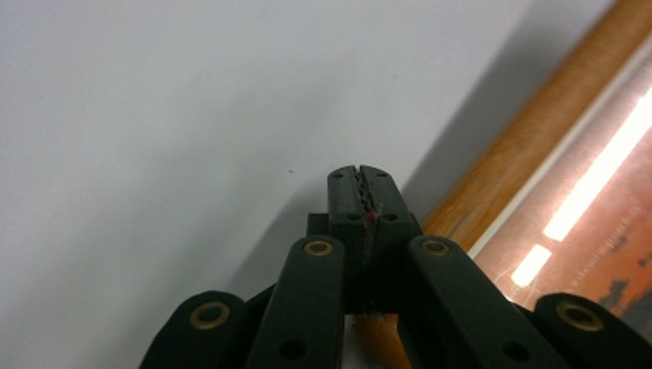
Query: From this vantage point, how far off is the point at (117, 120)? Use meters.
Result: around 0.129 m
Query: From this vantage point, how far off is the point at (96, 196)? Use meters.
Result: around 0.119 m
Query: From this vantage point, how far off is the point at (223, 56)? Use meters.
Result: around 0.141 m
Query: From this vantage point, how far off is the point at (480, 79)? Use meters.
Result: around 0.144 m
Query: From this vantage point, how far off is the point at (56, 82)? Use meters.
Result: around 0.133 m
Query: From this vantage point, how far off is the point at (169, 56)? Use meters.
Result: around 0.139 m
